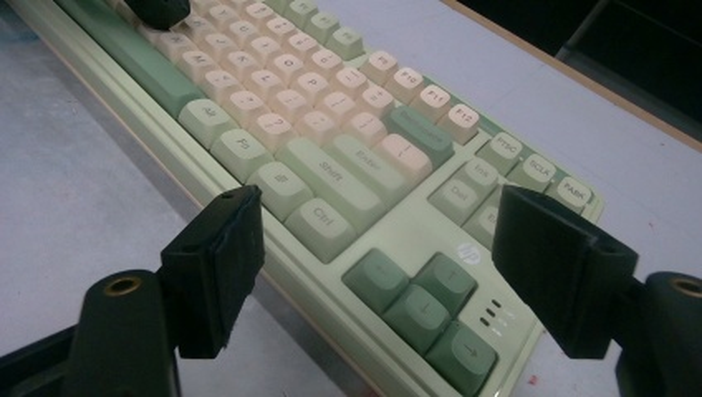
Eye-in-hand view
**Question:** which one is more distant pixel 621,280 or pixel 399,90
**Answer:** Pixel 399,90

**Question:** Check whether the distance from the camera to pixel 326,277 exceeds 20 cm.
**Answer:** No

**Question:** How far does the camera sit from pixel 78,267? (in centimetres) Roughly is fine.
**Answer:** 13 cm

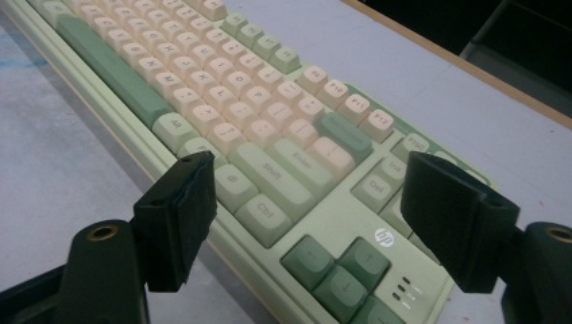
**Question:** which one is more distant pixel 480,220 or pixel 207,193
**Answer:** Pixel 207,193

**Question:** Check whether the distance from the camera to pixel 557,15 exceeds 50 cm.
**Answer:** Yes

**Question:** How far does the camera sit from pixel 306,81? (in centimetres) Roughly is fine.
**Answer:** 21 cm

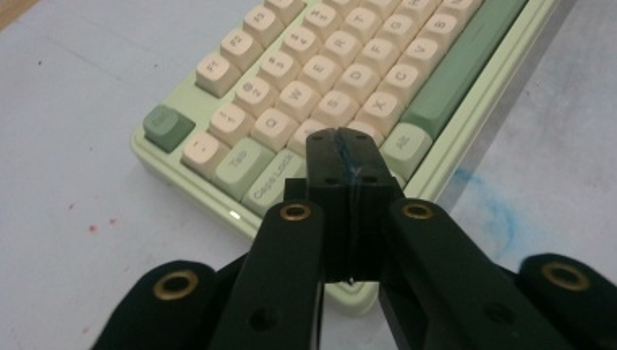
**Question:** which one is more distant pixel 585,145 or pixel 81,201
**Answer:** Pixel 81,201

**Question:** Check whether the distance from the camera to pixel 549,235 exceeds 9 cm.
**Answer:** Yes

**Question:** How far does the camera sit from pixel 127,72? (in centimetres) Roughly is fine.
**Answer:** 25 cm

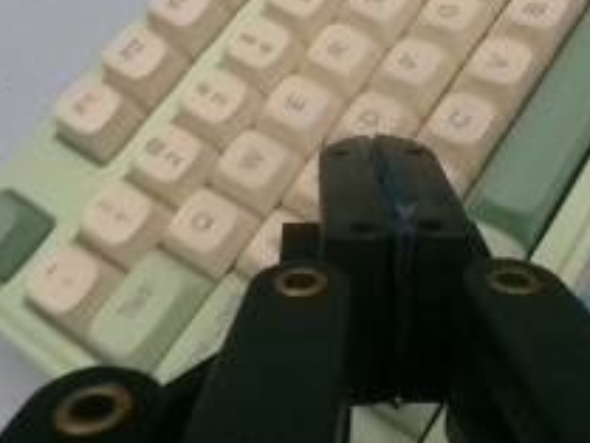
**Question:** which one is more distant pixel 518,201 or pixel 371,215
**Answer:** Pixel 518,201

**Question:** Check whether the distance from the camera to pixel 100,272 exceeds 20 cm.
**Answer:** No

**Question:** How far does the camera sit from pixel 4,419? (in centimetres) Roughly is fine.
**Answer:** 17 cm

